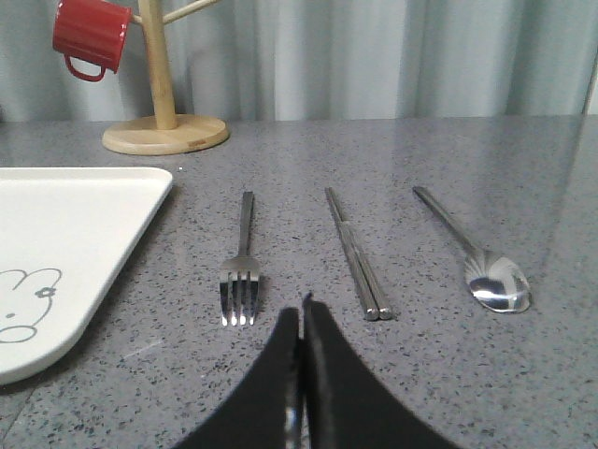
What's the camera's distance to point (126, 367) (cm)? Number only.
22.5
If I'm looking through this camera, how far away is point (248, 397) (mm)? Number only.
75
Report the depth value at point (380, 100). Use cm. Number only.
65.5
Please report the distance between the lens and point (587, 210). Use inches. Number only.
14.9
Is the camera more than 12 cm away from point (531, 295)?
yes
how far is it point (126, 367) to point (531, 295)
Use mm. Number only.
230
